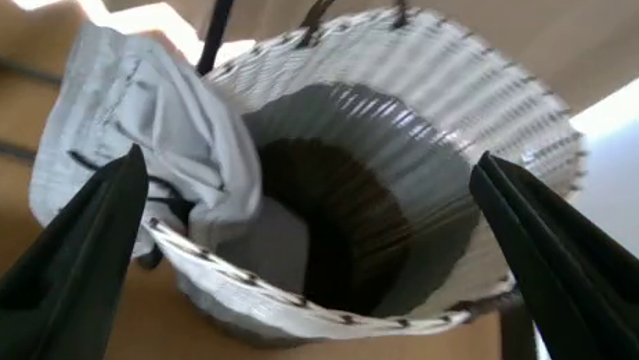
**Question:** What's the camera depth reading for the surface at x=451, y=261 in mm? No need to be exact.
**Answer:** Approx. 597 mm.

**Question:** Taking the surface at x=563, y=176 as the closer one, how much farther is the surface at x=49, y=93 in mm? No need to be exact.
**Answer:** Approx. 162 mm.

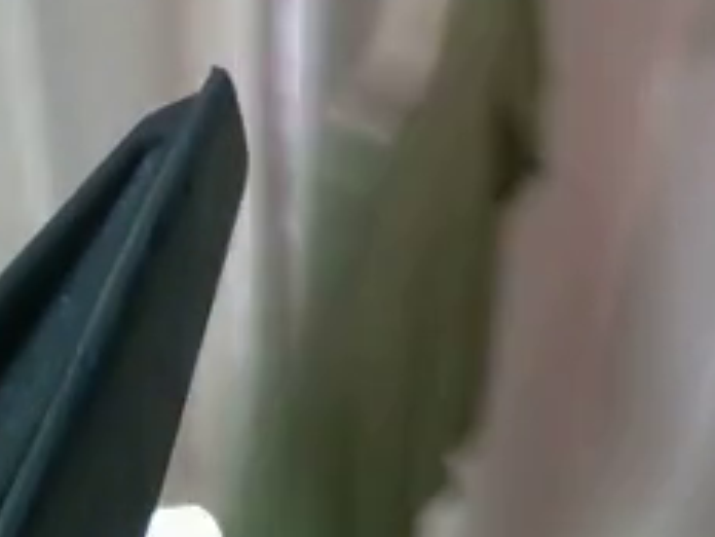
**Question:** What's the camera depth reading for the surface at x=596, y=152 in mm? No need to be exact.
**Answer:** Approx. 675 mm.

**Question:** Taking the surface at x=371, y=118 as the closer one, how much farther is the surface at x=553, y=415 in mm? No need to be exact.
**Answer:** Approx. 155 mm.

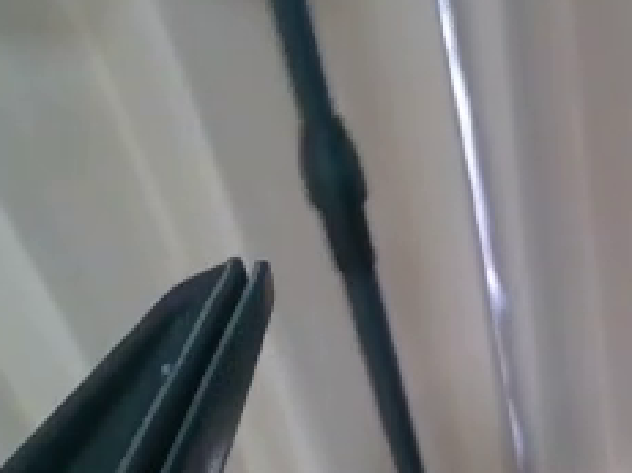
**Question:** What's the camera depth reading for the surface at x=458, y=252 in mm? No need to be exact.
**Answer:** Approx. 800 mm.

